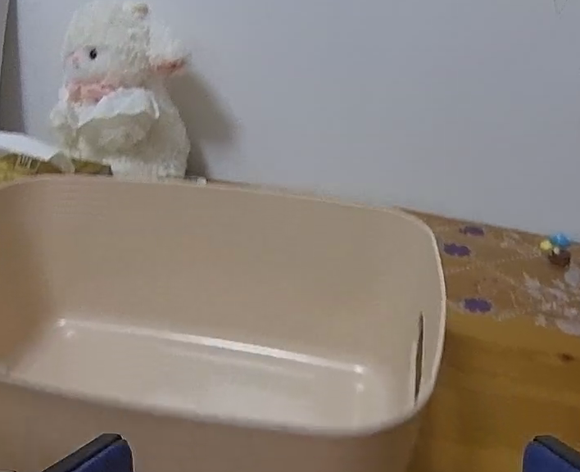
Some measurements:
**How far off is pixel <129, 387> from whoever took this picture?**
38.7 centimeters

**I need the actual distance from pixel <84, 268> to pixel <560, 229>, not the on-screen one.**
48.8 centimeters

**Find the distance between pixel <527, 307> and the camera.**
49.6 centimeters

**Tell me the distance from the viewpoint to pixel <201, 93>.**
69.9 centimeters

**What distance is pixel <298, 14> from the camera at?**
62.8 centimeters

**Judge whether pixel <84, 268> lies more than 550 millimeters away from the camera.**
nope

